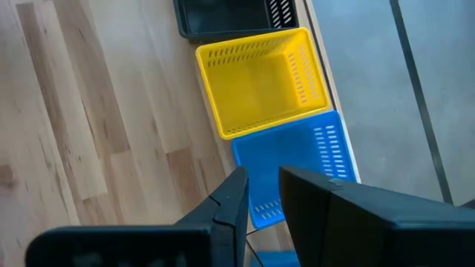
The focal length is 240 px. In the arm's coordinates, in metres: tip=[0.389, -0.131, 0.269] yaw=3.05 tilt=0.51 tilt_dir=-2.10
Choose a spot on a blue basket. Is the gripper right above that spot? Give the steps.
Blue basket: pixel (304, 144)
Going straight down, the gripper lands at: (206, 163)
Gap right in the image: about 0.150 m
Gap up in the image: about 0.032 m
Image right, in the arm's axes = (cos(yaw), sin(yaw)) = (cos(3.05), sin(3.05)) = (-0.996, 0.091)
Image up, in the arm's axes = (-sin(yaw), cos(yaw)) = (-0.091, -0.996)
Move = gap right * image right + gap up * image up = 0.150 * (-0.996, 0.091) + 0.032 * (-0.091, -0.996) = (-0.152, -0.018) m
Goal = tip + move = (0.389, -0.131) + (-0.152, -0.018) = (0.237, -0.149) m
Length of the move = sqrt((-0.152)^2 + (-0.018)^2) = 0.153 m
Lined up (within 0.02 m)? 0.153 >= 0.02, so no
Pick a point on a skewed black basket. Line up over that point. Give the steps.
Skewed black basket: pixel (213, 21)
Going straight down, the gripper lands at: (206, 163)
Gap right in the image: about 0.005 m
Gap up in the image: about 0.230 m
Image right, in the arm's axes = (cos(yaw), sin(yaw)) = (cos(3.05), sin(3.05)) = (-0.996, 0.091)
Image up, in the arm's axes = (-sin(yaw), cos(yaw)) = (-0.091, -0.996)
Move = gap right * image right + gap up * image up = 0.005 * (-0.996, 0.091) + 0.230 * (-0.091, -0.996) = (-0.026, -0.229) m
Goal = tip + move = (0.389, -0.131) + (-0.026, -0.229) = (0.363, -0.360) m
Length of the move = sqrt((-0.026)^2 + (-0.229)^2) = 0.230 m
Lined up already (within 0.02 m)? 0.230 >= 0.02, so no
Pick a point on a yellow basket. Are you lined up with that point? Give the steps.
Yellow basket: pixel (263, 78)
Going straight down, the gripper lands at: (206, 163)
Gap right in the image: about 0.080 m
Gap up in the image: about 0.131 m
Image right, in the arm's axes = (cos(yaw), sin(yaw)) = (cos(3.05), sin(3.05)) = (-0.996, 0.091)
Image up, in the arm's axes = (-sin(yaw), cos(yaw)) = (-0.091, -0.996)
Move = gap right * image right + gap up * image up = 0.080 * (-0.996, 0.091) + 0.131 * (-0.091, -0.996) = (-0.092, -0.123) m
Goal = tip + move = (0.389, -0.131) + (-0.092, -0.123) = (0.297, -0.254) m
Length of the move = sqrt((-0.092)^2 + (-0.123)^2) = 0.154 m
Lined up (within 0.02 m)? 0.154 >= 0.02, so no
